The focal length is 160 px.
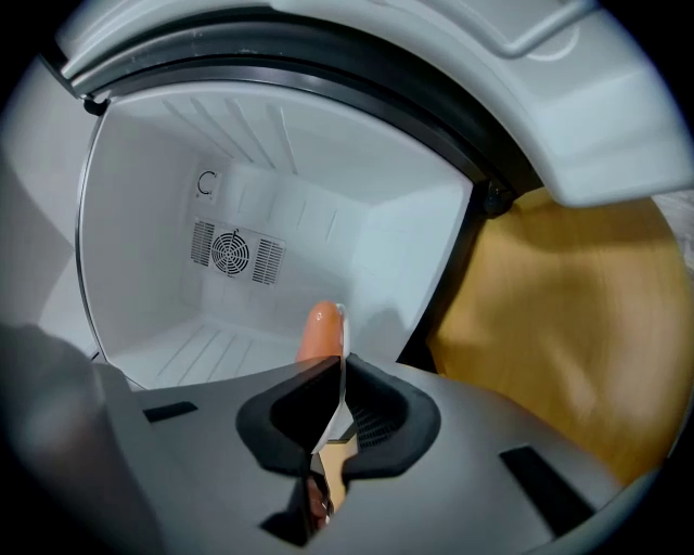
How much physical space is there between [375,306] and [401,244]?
0.265 ft

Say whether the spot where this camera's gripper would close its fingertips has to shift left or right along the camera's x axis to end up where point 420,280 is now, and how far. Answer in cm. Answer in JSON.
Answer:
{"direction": "right", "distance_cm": 7.5}

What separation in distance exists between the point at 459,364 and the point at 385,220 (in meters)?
0.210

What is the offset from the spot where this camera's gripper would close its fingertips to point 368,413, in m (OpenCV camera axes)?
(0.020, 0.029, -0.027)

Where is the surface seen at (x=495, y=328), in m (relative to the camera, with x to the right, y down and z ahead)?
(0.125, 0.046, 0.106)

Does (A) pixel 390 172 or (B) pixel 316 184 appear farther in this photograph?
(B) pixel 316 184

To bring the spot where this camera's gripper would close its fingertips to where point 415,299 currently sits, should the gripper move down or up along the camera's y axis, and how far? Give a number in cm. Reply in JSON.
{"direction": "up", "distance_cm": 3.0}

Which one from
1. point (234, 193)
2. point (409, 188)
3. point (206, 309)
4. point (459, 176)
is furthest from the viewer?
point (206, 309)

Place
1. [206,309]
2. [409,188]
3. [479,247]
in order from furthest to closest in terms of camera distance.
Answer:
[206,309] → [409,188] → [479,247]

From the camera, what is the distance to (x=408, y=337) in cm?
14.4

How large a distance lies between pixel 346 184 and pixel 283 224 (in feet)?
0.456

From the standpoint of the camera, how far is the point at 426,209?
152mm

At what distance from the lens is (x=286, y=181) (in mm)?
269

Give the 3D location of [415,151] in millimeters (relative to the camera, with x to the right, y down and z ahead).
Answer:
(54, -96, 104)

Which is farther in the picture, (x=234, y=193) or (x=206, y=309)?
(x=206, y=309)

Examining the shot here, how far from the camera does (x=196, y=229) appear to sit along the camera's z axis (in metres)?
0.258

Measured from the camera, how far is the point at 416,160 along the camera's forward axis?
11.5 centimetres

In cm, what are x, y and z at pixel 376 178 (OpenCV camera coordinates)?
(3.6, -11.4, 17.6)

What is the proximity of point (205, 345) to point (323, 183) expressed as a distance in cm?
38.0

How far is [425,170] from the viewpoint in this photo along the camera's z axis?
0.403ft

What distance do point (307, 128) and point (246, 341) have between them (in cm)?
37.8

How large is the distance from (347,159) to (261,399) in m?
0.203

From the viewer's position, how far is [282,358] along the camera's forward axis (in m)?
0.306

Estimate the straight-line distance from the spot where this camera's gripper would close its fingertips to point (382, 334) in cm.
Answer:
8.1

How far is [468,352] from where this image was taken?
0.121 metres

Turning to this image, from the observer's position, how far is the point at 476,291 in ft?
0.433

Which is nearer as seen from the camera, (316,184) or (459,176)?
(459,176)
